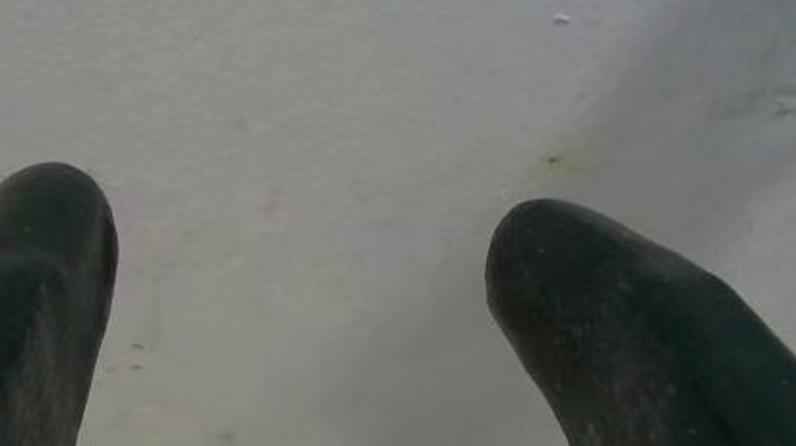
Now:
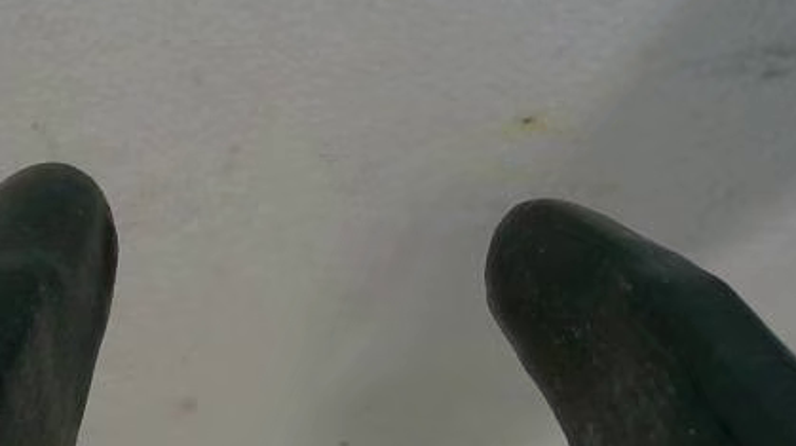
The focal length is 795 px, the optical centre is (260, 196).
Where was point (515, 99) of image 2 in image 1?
[541, 140]
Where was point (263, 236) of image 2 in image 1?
[302, 272]
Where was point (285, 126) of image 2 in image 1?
[324, 168]
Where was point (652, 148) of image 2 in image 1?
[672, 185]
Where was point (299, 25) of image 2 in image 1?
[337, 75]
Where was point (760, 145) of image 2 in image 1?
[776, 180]
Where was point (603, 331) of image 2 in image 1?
on the gripper
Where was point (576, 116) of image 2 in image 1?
[599, 155]
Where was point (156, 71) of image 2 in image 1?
[204, 119]
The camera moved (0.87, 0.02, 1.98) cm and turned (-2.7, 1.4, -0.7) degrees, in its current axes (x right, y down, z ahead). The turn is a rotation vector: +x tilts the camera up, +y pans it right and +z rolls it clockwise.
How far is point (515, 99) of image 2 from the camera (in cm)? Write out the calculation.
In image 1: (541, 140)
Lens distortion: small
Corrected for the turn = (541, 140) rotated by (2.7, -1.4, 0.7) degrees = (521, 106)
Parallax in y = 106 − 99 = 7 px, too small to triangulate
Estimated depth ≈ 28.1 cm
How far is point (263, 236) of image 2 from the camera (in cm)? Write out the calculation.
In image 1: (302, 272)
Lens distortion: small
Corrected for the turn = (302, 272) rotated by (2.7, -1.4, 0.7) degrees = (282, 235)
Parallax in x = 282 − 263 = 19 px
Pixels from centre = 282 − 260 = 22 px
Depth = (focal length × move right − pixels from centre × move ahead) / parallax = (795 × 0.87 − 22 × 1.98) / 19 = (691.65 − 43.56) / 19 = 648.09 / 19 = 34.1 cm
